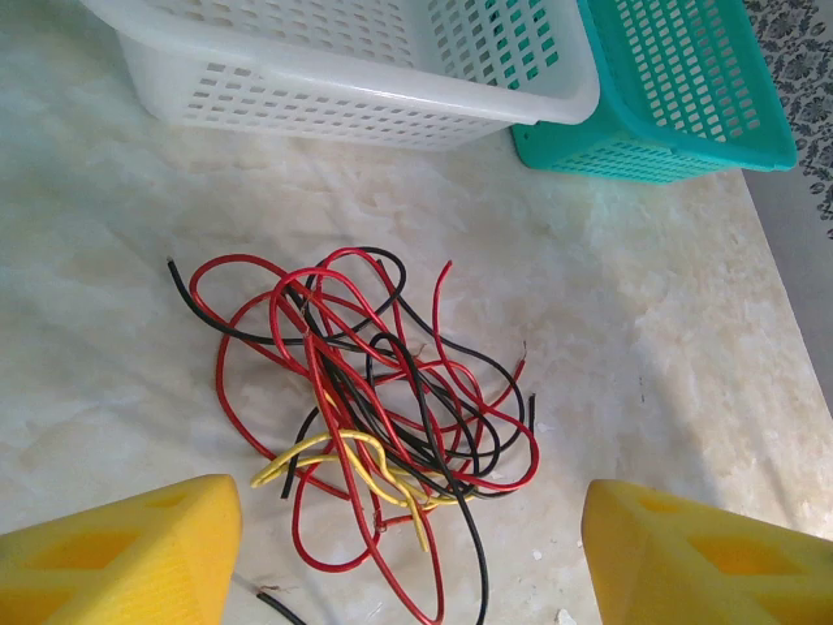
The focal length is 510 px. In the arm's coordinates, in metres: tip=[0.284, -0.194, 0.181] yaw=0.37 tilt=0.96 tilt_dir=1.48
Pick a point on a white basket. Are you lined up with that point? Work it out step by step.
White basket: at (326, 91)
Spot straight below the gripper: (209, 506)
Offset right in the picture ~ 0.001 m
Offset up in the picture ~ 0.151 m
Picture right, in the arm's axes = (cos(yaw), sin(yaw)) = (cos(0.37), sin(0.37)) = (0.932, 0.362)
Picture up, in the arm's axes = (-sin(yaw), cos(yaw)) = (-0.362, 0.932)
Move = offset right * picture right + offset up * picture up = 0.001 * (0.932, 0.362) + 0.151 * (-0.362, 0.932) = (-0.054, 0.141) m
Goal = tip + move = (0.284, -0.194) + (-0.054, 0.141) = (0.230, -0.053) m
Distance to move = sqrt((-0.054)**2 + 0.141**2) = 0.151 m
Lined up (within 0.02 m)? 0.151 >= 0.02, so no
